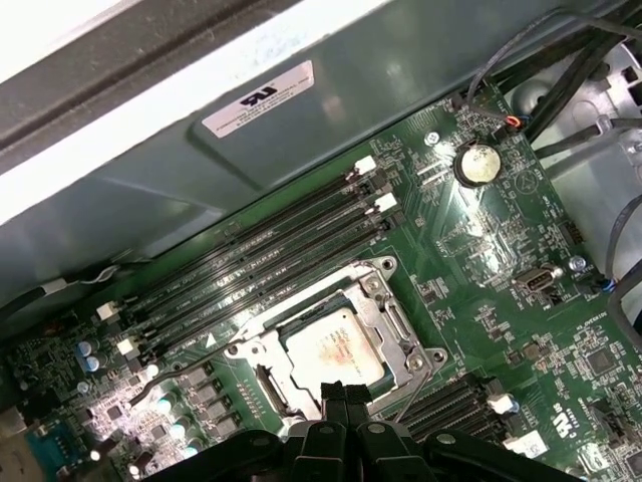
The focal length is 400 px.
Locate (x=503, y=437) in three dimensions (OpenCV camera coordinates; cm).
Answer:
(9.4, 9.8, 20.2)

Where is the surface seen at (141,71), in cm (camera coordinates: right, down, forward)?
(-2.8, -2.7, 6.2)

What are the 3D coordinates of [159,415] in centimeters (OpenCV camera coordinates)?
(-8.7, 9.2, 21.4)

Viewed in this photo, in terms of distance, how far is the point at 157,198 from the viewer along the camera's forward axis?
0.132 metres

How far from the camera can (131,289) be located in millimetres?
212

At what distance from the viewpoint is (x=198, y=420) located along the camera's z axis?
213 mm

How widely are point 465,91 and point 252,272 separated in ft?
0.477

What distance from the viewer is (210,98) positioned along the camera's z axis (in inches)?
2.46

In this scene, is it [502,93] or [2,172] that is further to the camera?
[502,93]

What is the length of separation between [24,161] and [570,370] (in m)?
0.245

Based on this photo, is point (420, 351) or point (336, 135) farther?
point (420, 351)

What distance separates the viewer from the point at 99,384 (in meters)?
0.214

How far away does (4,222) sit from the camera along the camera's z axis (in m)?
0.065

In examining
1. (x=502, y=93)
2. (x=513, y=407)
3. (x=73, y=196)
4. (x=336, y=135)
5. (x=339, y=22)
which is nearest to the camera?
(x=339, y=22)

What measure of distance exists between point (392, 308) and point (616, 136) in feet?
0.523

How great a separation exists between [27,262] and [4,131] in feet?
0.295

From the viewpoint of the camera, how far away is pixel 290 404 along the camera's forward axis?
0.205 meters

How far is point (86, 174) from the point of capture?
64 millimetres

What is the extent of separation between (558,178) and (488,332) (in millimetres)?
96

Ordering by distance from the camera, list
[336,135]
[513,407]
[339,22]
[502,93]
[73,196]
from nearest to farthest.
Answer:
[339,22] < [73,196] < [336,135] < [513,407] < [502,93]

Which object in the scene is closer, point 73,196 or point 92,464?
point 73,196

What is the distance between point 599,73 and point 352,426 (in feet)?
0.756

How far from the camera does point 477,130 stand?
208 mm
